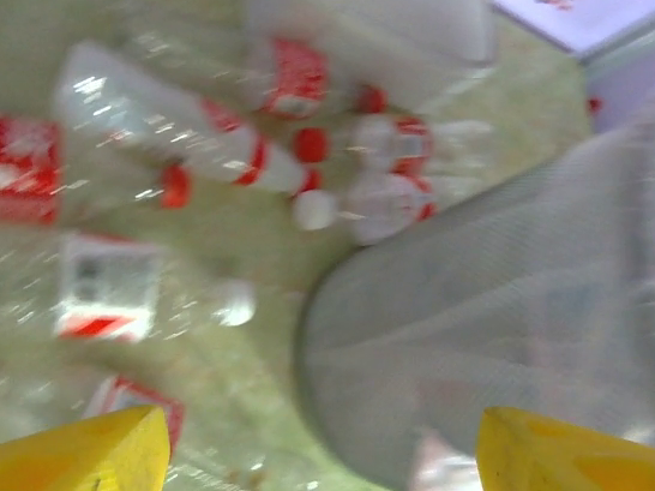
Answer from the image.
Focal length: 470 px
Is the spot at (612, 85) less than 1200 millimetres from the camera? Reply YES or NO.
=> YES
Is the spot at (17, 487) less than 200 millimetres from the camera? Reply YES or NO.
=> YES
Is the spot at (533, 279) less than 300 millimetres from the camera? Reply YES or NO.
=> YES
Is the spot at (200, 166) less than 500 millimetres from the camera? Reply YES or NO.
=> YES
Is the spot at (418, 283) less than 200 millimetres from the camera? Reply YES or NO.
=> NO
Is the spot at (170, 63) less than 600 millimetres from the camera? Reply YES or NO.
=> YES
